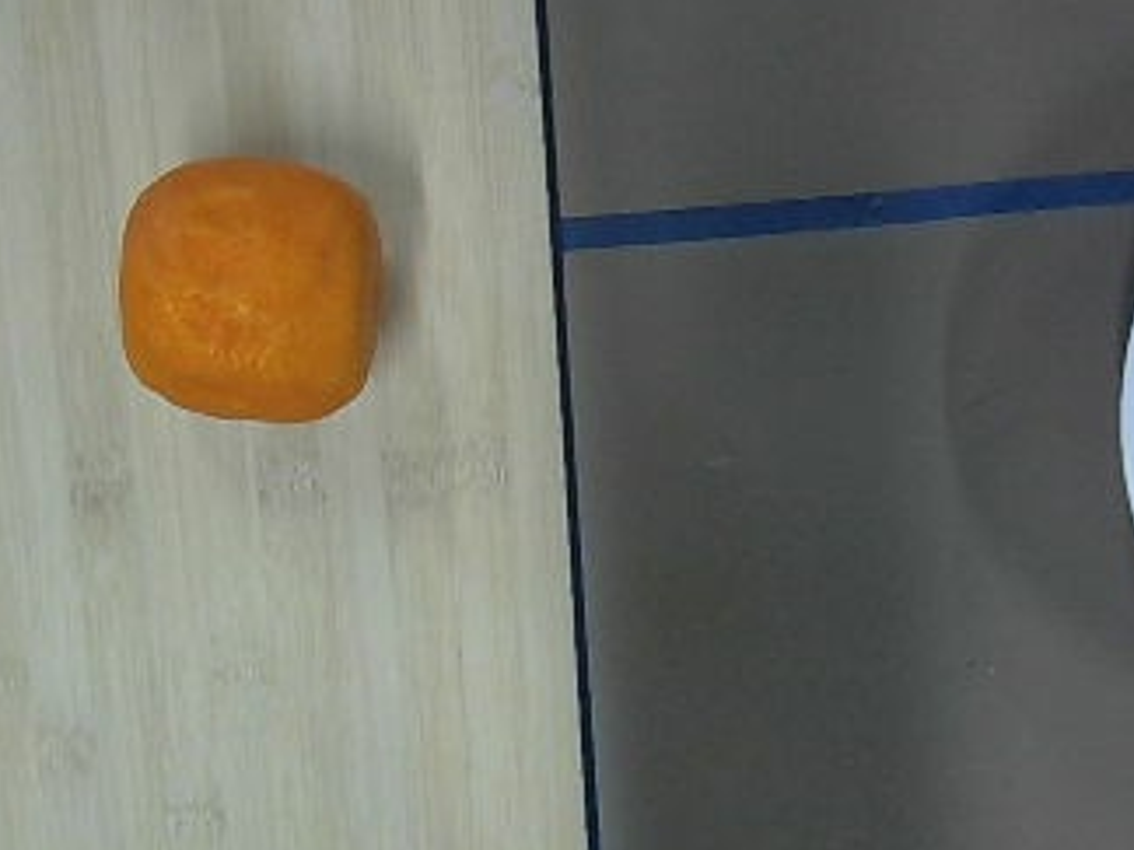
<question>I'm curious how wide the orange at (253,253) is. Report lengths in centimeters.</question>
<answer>about 6.8 cm</answer>
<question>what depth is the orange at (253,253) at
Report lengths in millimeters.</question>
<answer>about 418 mm</answer>
